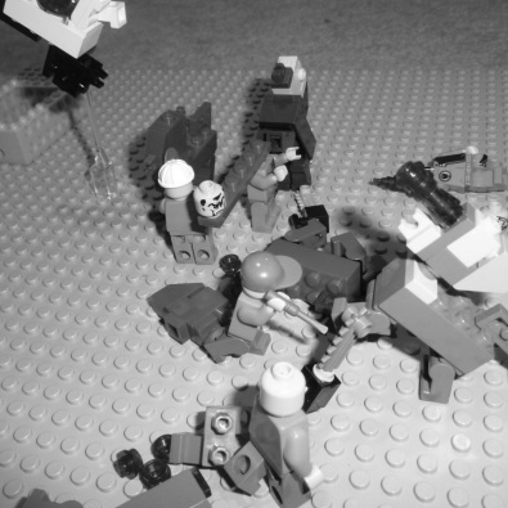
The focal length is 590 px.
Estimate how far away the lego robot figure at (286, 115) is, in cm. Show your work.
Endpoints: (278, 57), (296, 190)
True size ≈ 5.8 cm
Size in the image = √((296 - 278)² + (190 - 57)²) = 134 px
Depth = focal length × true size / size in the image = 590 × 5.8 / 134 = 25.5 cm
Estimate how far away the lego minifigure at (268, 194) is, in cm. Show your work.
Endpoints: (289, 147), (258, 232)
True size ≈ 3.7 cm
Size in the image = √((289 - 258)² + (232 - 147)²) = 90 px
Depth = focal length × true size / size in the image = 590 × 3.7 / 90 = 24.3 cm
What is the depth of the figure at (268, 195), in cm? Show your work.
Endpoints: (290, 147), (259, 233)
True size ≈ 3.7 cm
Size in the image = √((290 - 259)² + (233 - 147)²) = 91 px
Depth = focal length × true size / size in the image = 590 × 3.7 / 91 = 24.0 cm
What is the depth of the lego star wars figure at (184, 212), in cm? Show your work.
Endpoints: (168, 159), (200, 265)
True size ≈ 4.2 cm
Size in the image = √((200 - 168)² + (265 - 159)²) = 111 px
Depth = focal length × true size / size in the image = 590 × 4.2 / 111 = 22.3 cm
